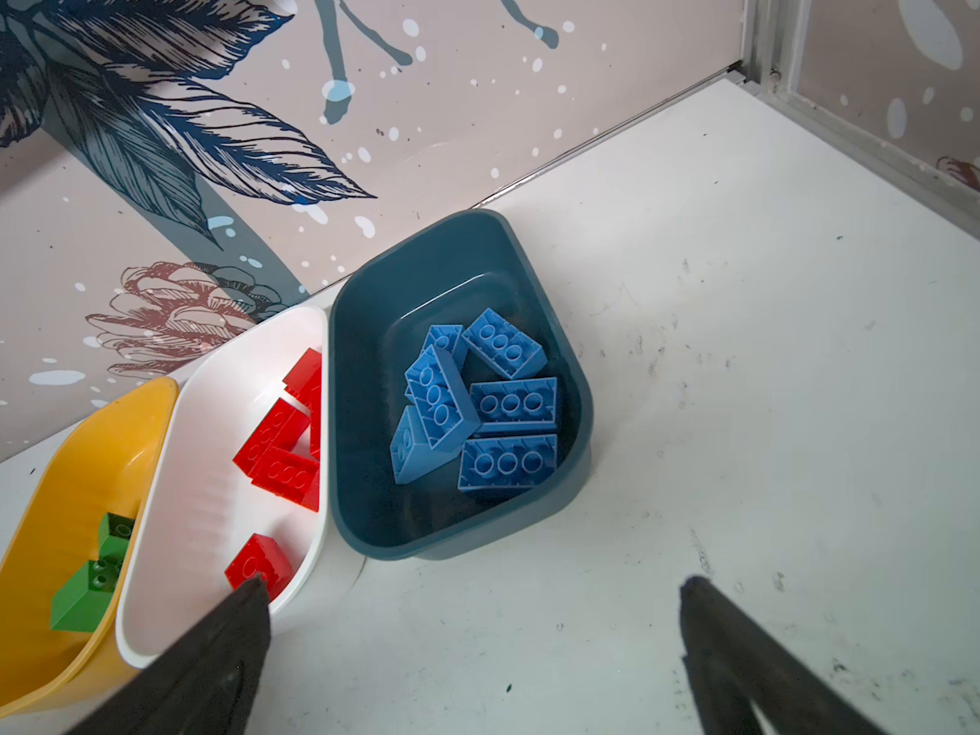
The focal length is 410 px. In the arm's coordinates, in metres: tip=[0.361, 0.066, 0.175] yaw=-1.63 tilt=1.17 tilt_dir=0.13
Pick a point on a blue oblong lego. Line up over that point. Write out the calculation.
Blue oblong lego: pixel (511, 353)
Spot straight below the gripper: (600, 656)
Gap right in the picture: about -0.026 m
Gap up in the picture: about 0.176 m
Picture right, in the arm's axes = (cos(yaw), sin(yaw)) = (cos(-1.63), sin(-1.63)) = (-0.059, -0.998)
Picture up, in the arm's axes = (-sin(yaw), cos(yaw)) = (0.998, -0.059)
Move = gap right * picture right + gap up * picture up = -0.026 * (-0.059, -0.998) + 0.176 * (0.998, -0.059) = (0.177, 0.016) m
New position = tip + move = (0.361, 0.066) + (0.177, 0.016) = (0.538, 0.082) m
Length of the move = sqrt(0.177^2 + 0.016^2) = 0.178 m
Lined up already (within 0.02 m)? 0.178 >= 0.02, so no
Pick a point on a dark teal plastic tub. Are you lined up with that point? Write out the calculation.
Dark teal plastic tub: pixel (459, 269)
Spot straight below the gripper: (600, 656)
Gap right in the picture: about -0.069 m
Gap up in the picture: about 0.279 m
Picture right, in the arm's axes = (cos(yaw), sin(yaw)) = (cos(-1.63), sin(-1.63)) = (-0.059, -0.998)
Picture up, in the arm's axes = (-sin(yaw), cos(yaw)) = (0.998, -0.059)
Move = gap right * picture right + gap up * picture up = -0.069 * (-0.059, -0.998) + 0.279 * (0.998, -0.059) = (0.283, 0.052) m
New position = tip + move = (0.361, 0.066) + (0.283, 0.052) = (0.644, 0.118) m
Length of the move = sqrt(0.283^2 + 0.052^2) = 0.288 m
Lined up (within 0.02 m)? 0.288 >= 0.02, so no
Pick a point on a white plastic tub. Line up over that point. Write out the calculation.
White plastic tub: pixel (205, 511)
Spot straight below the gripper: (600, 656)
Gap right in the picture: about -0.302 m
Gap up in the picture: about 0.103 m
Picture right, in the arm's axes = (cos(yaw), sin(yaw)) = (cos(-1.63), sin(-1.63)) = (-0.059, -0.998)
Picture up, in the arm's axes = (-sin(yaw), cos(yaw)) = (0.998, -0.059)
Move = gap right * picture right + gap up * picture up = -0.302 * (-0.059, -0.998) + 0.103 * (0.998, -0.059) = (0.121, 0.295) m
New position = tip + move = (0.361, 0.066) + (0.121, 0.295) = (0.482, 0.361) m
Length of the move = sqrt(0.121^2 + 0.295^2) = 0.319 m
Lined up already (within 0.02 m)? 0.319 >= 0.02, so no
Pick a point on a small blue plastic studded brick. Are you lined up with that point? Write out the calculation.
Small blue plastic studded brick: pixel (442, 402)
Spot straight below the gripper: (600, 656)
Gap right in the picture: about -0.070 m
Gap up in the picture: about 0.134 m
Picture right, in the arm's axes = (cos(yaw), sin(yaw)) = (cos(-1.63), sin(-1.63)) = (-0.059, -0.998)
Picture up, in the arm's axes = (-sin(yaw), cos(yaw)) = (0.998, -0.059)
Move = gap right * picture right + gap up * picture up = -0.070 * (-0.059, -0.998) + 0.134 * (0.998, -0.059) = (0.138, 0.062) m
New position = tip + move = (0.361, 0.066) + (0.138, 0.062) = (0.499, 0.128) m
Length of the move = sqrt(0.138^2 + 0.062^2) = 0.151 m
Lined up (within 0.02 m)? 0.151 >= 0.02, so no
